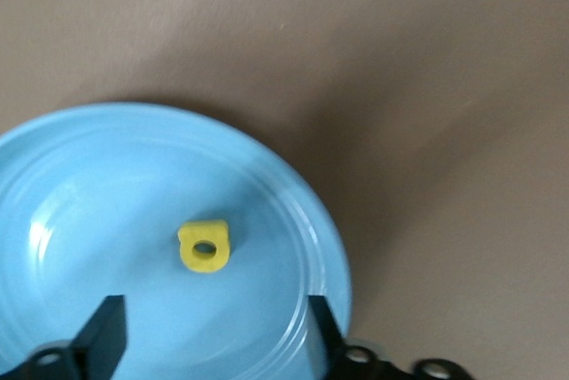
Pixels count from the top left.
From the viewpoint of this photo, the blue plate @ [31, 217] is 0.193 meters away.
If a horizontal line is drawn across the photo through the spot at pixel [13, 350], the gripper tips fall above it.
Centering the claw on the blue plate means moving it 0.091 meters to the left and 0.031 meters up.
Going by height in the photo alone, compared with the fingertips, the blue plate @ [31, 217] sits higher.
